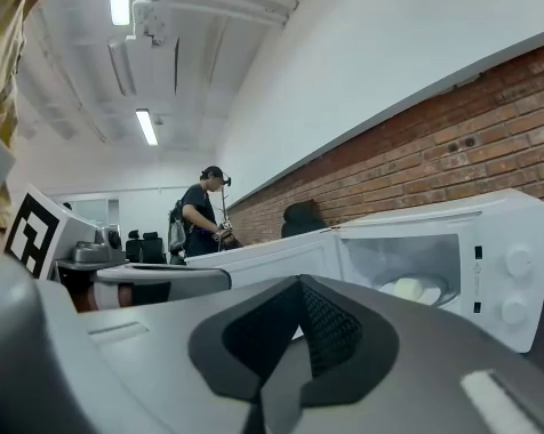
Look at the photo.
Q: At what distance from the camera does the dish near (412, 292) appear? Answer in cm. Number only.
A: 31.0
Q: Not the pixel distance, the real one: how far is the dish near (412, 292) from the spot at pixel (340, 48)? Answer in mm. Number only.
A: 1158
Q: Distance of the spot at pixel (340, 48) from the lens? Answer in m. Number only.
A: 0.632
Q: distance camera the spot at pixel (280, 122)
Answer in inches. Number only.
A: 51.5
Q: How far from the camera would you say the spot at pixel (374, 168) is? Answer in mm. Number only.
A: 776
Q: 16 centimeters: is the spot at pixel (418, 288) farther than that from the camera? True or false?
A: true
